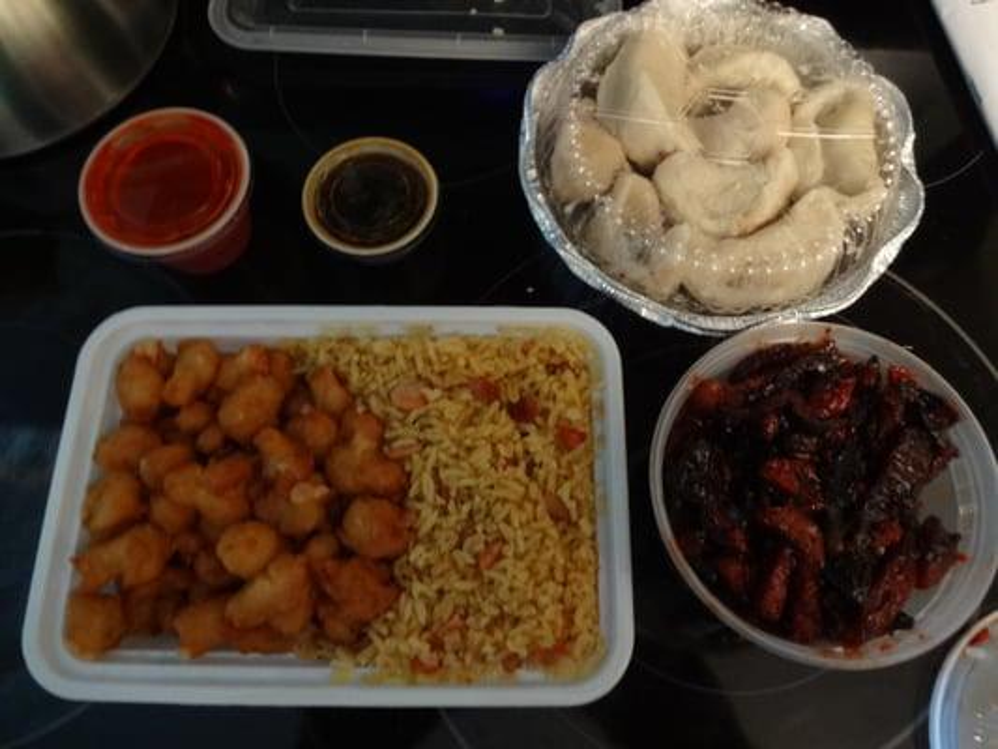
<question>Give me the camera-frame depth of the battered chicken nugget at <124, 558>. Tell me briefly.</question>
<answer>48.4 centimeters or so.</answer>
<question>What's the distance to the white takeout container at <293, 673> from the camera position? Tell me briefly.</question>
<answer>About 48.6 centimeters.</answer>
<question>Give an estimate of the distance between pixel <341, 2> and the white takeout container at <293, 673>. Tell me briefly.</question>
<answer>It comes to 32.1 centimeters.</answer>
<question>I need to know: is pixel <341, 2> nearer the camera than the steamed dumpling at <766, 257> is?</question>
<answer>no</answer>
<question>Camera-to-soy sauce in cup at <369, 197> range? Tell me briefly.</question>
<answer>It's 56.4 centimeters away.</answer>
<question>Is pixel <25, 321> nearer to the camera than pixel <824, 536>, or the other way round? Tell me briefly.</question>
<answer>Pixel <824, 536> is in front.</answer>
